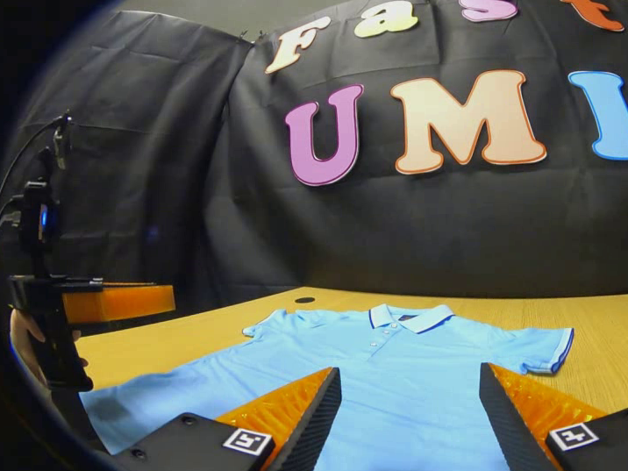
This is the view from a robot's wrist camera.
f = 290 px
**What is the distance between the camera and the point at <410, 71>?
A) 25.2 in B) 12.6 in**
A

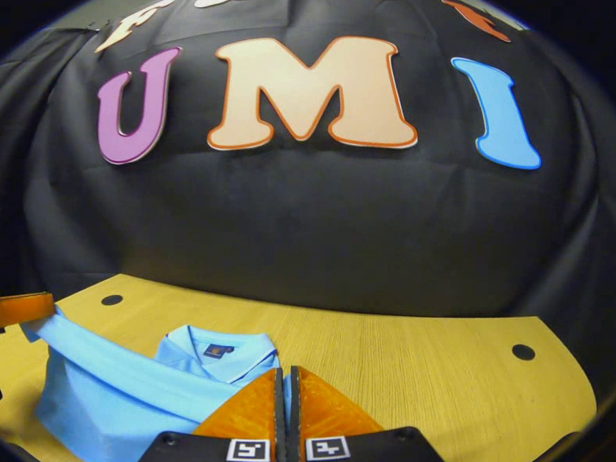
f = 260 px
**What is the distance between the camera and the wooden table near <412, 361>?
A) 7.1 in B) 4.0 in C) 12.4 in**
C

